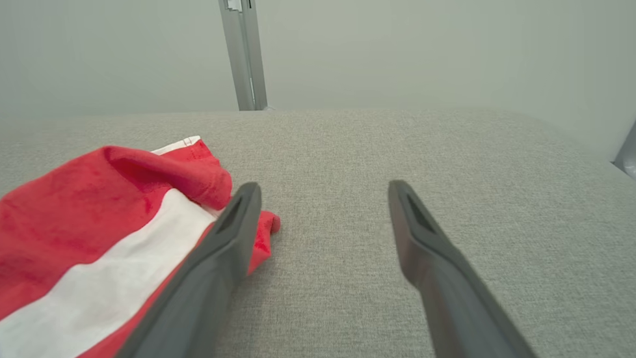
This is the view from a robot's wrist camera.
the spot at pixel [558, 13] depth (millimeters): 584
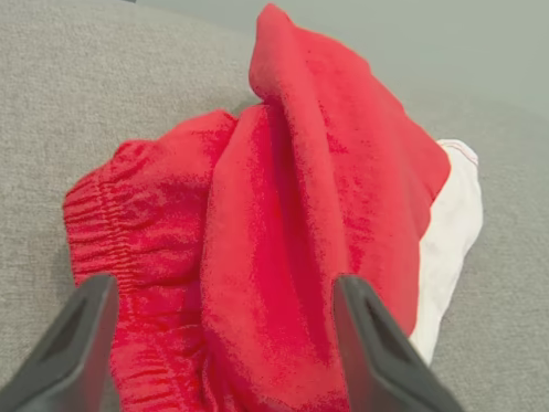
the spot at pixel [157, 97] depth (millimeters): 277
